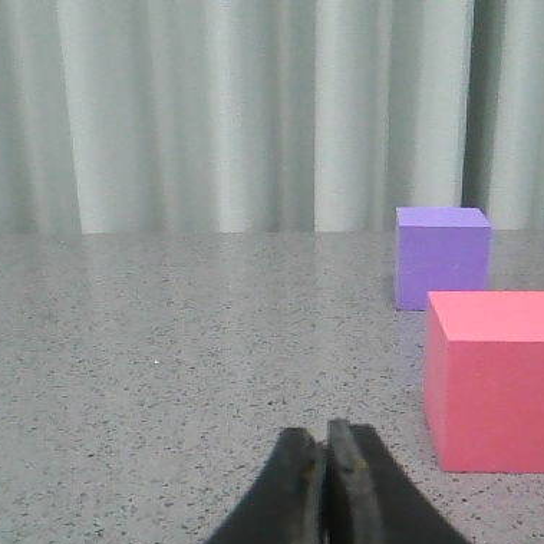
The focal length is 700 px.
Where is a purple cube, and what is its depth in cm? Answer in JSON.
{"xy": [441, 257], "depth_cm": 47.2}
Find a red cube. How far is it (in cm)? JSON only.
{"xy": [508, 379], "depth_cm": 28.2}
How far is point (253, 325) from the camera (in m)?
0.460
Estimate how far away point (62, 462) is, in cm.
30.6
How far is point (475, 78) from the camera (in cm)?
68.8
